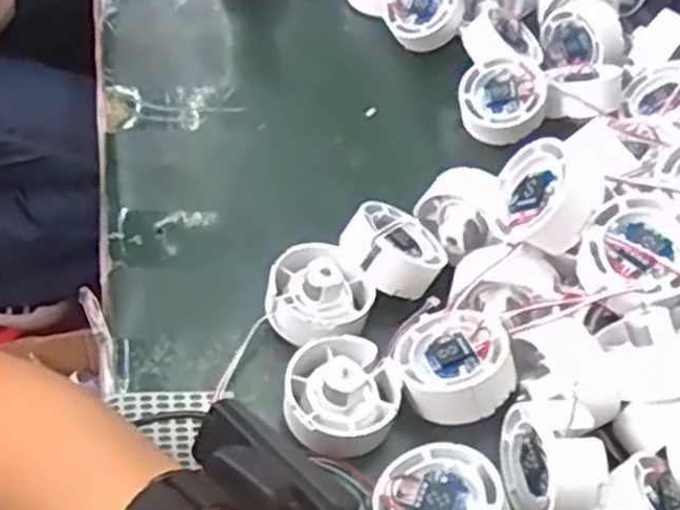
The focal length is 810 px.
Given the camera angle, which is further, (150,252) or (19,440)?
(150,252)

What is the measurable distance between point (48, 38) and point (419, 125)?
2.048 ft

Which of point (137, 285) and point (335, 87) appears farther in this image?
point (335, 87)

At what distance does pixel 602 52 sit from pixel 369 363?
311 millimetres

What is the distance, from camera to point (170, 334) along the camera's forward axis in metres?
0.42

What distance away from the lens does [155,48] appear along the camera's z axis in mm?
590

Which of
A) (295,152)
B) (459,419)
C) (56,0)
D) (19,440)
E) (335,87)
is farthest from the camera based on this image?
(56,0)

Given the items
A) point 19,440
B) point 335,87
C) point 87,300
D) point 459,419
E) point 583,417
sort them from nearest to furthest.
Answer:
1. point 19,440
2. point 583,417
3. point 459,419
4. point 87,300
5. point 335,87

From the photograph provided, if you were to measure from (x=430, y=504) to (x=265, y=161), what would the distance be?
0.25 meters

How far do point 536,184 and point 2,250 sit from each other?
772mm

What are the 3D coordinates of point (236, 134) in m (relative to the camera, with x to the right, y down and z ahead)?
(-0.068, -0.079, 0.528)

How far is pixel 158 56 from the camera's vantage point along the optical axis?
583 millimetres

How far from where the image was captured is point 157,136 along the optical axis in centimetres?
51.0

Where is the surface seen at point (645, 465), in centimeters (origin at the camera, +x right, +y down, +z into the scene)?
(13.3, 9.2, 36.2)

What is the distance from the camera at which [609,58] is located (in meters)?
0.58

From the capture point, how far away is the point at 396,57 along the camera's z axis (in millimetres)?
613

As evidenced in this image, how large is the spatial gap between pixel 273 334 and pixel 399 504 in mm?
118

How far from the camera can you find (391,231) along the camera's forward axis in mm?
435

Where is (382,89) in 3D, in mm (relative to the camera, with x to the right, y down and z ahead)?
(30, -117, 580)

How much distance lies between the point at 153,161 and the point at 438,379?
0.744 feet

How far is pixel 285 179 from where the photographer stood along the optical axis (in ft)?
1.66

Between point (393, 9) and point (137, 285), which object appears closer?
point (137, 285)

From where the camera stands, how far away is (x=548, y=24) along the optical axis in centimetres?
60.1
